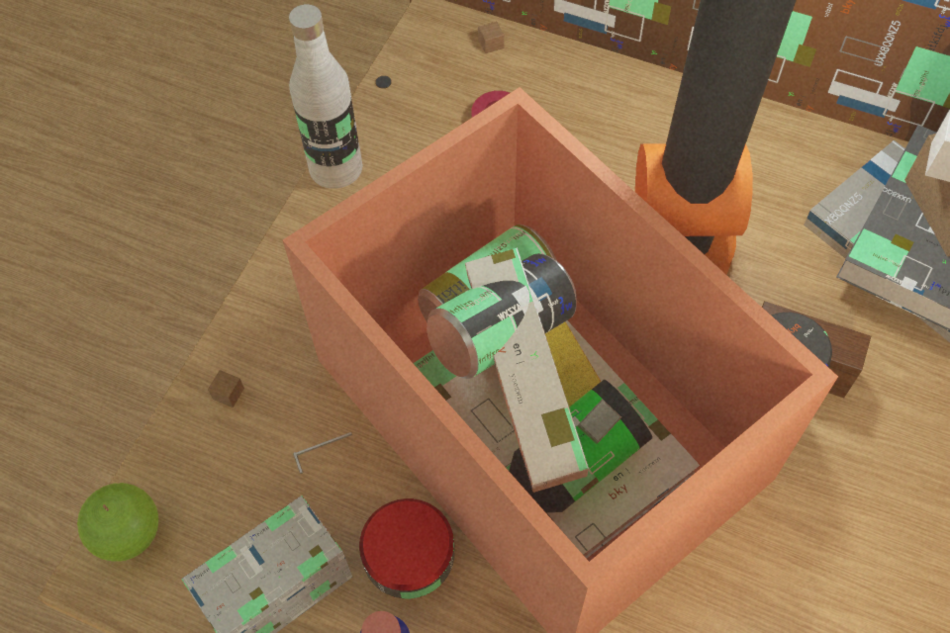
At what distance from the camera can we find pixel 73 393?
6.841 feet

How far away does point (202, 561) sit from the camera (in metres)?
1.009

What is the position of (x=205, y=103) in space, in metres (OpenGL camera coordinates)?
(-0.597, 0.472, -2.432)

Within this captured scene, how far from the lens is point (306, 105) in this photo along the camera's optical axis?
1.097m

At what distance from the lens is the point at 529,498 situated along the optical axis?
80.3 centimetres

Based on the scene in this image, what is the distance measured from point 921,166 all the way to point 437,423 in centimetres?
58.2

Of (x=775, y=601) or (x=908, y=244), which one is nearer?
(x=775, y=601)

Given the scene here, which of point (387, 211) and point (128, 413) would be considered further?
point (128, 413)

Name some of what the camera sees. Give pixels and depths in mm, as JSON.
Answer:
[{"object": "block", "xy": [226, 389], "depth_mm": 1070}]

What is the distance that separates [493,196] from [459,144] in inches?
4.66

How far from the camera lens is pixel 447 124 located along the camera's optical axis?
125.8 centimetres

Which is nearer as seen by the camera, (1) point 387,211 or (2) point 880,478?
(1) point 387,211

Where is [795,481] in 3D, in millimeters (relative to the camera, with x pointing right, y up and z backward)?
(303, -156, -1039)

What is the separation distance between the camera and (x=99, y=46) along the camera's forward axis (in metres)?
2.519

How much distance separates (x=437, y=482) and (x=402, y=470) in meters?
0.080

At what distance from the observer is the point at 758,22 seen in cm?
80.7

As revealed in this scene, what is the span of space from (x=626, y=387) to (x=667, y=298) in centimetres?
12.4

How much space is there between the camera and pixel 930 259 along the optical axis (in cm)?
108.5
